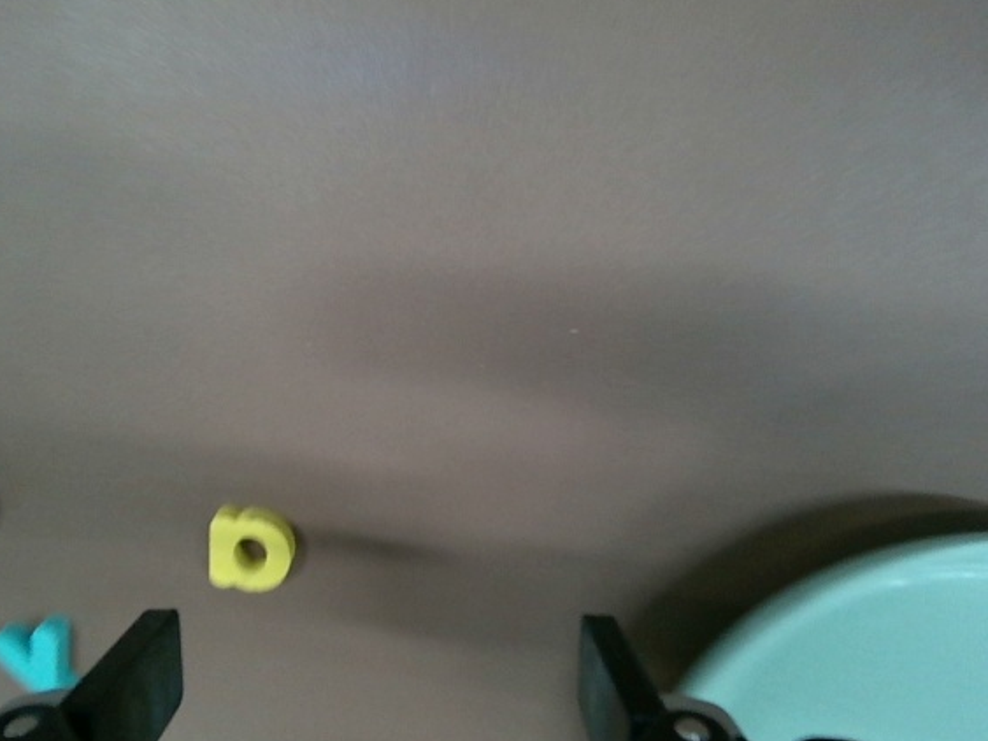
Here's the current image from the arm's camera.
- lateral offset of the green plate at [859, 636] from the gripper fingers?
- Maybe 5.6 inches to the right.
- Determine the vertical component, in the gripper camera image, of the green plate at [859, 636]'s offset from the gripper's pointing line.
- Should be 0.8 inches down.
